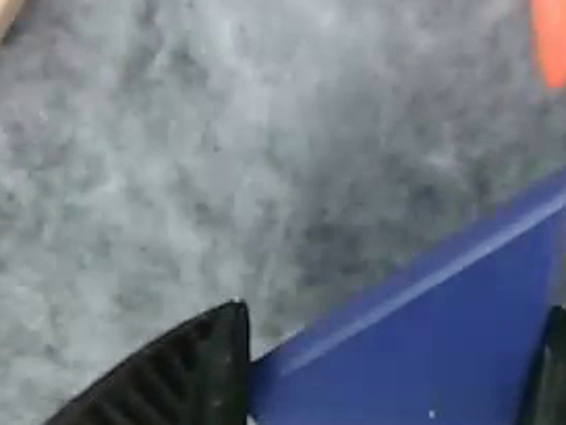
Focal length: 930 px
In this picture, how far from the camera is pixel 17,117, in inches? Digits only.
4.8
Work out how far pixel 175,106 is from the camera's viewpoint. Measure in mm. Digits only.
120
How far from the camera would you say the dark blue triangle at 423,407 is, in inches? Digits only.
4.5
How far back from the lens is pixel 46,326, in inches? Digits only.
5.3
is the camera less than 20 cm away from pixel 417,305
Yes.
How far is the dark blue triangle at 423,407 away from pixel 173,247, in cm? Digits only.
4.0
